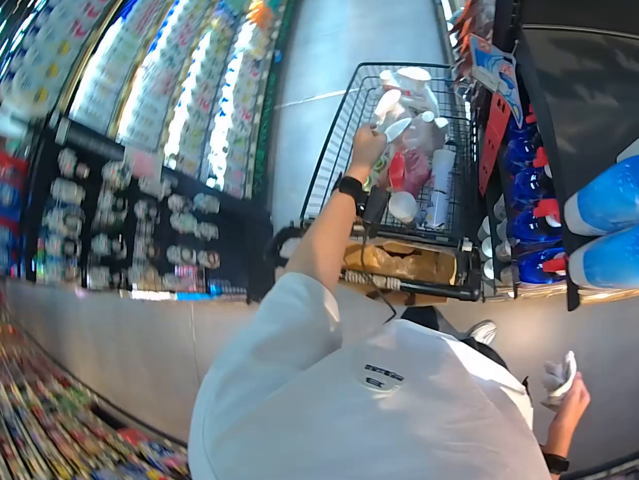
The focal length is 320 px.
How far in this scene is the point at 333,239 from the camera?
459 millimetres

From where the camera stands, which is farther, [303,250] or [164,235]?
[164,235]

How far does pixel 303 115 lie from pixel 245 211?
73.0 cm

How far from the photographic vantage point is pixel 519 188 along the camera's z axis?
0.52m

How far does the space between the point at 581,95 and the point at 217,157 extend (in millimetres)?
1559

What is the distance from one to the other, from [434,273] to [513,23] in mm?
727

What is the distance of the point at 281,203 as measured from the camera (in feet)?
6.00

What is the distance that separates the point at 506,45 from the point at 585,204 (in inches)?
13.23

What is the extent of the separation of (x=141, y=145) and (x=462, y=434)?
53.08 inches

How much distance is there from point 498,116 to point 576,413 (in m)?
0.63

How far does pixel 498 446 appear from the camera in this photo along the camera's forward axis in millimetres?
202

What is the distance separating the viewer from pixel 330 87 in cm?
182.6

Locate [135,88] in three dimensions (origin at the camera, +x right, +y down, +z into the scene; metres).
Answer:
(-0.800, -0.579, 1.029)

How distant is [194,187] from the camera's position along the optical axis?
141.6 centimetres

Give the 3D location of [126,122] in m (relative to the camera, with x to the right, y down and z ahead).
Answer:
(-0.801, -0.428, 1.020)

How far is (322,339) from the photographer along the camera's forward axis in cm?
31.6

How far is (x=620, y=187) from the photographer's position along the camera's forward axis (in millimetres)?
155

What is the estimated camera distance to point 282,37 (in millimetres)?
2003

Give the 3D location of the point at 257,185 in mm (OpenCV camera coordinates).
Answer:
(-369, -306, 1793)
